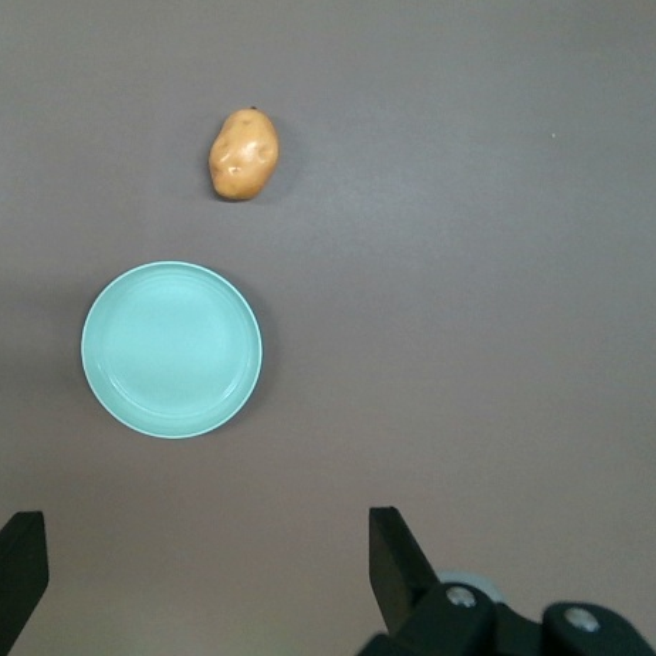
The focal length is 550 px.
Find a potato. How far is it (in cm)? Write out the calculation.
Pixel: (246, 145)
Opposite edges: (223, 197), (264, 114)
Apparent size = sqrt((264 - 223)^2 + (197 - 114)^2) = 93 px
Physical size: about 9.1 cm
Distance from the camera = focal length * physical size / apparent size = 550 * 9.1 / 93 = 53.8 cm
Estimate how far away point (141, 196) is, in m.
0.596
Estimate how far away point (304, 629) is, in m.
0.674
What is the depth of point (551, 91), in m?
0.576
